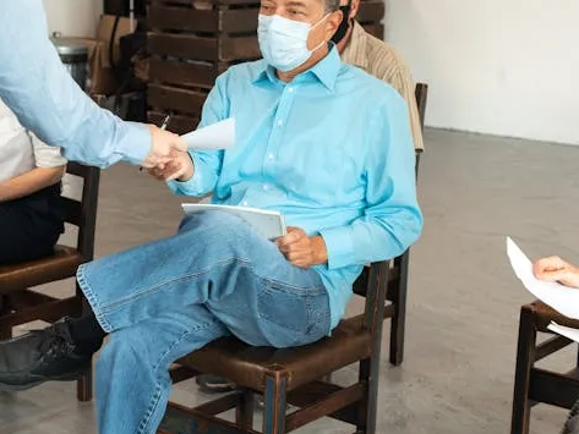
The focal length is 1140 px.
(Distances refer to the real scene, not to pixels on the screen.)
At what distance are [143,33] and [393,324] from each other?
4641 mm

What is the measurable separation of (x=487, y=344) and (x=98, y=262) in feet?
5.84

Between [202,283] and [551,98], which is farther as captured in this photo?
[551,98]

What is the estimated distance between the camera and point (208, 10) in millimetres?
7087

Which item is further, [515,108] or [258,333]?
[515,108]

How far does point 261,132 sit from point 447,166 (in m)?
4.19

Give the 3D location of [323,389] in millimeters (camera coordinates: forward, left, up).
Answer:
(2762, -81, -411)

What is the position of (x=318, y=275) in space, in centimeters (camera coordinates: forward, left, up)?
(247, -6, -13)

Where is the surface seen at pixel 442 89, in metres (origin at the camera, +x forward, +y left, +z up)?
(8.11, -1.08, 0.90)

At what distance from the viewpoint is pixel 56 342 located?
8.09 feet

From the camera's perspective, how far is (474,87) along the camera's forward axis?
26.1 feet

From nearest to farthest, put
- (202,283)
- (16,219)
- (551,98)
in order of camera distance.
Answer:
(202,283) < (16,219) < (551,98)

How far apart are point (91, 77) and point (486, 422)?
5.26m

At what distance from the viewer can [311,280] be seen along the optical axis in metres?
2.45

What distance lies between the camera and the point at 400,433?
3130 millimetres

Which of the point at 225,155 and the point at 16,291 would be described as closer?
the point at 225,155

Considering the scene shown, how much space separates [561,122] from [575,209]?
6.78ft

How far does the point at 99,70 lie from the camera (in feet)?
25.9

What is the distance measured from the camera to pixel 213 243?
7.76 ft

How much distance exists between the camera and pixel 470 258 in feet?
15.7

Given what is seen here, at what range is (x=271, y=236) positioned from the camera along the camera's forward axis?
2391 millimetres

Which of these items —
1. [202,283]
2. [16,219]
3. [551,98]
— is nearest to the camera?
[202,283]

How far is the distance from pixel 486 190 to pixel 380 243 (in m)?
3.69
